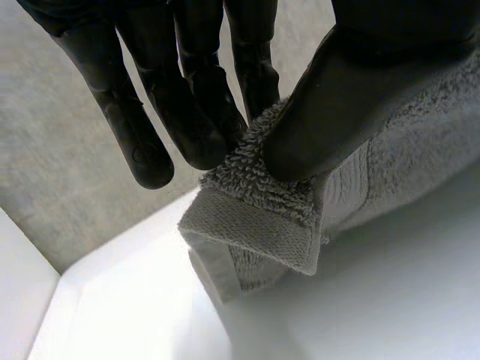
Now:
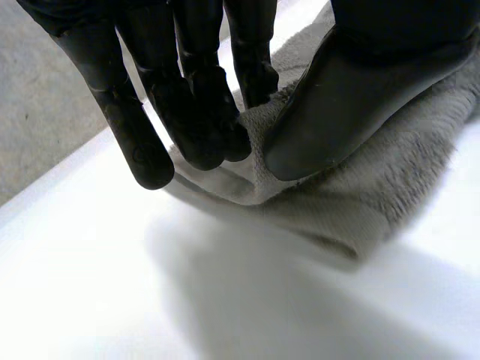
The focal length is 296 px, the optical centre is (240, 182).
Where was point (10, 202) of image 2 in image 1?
[153, 218]
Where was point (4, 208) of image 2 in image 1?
[147, 222]
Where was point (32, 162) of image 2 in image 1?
[171, 188]
